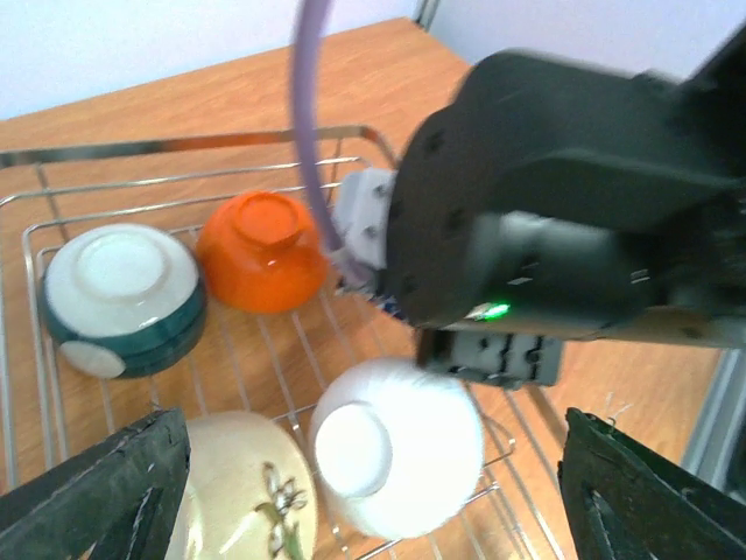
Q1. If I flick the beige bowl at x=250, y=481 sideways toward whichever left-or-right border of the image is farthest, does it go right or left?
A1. right

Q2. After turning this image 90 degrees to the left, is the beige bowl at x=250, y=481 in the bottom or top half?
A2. bottom

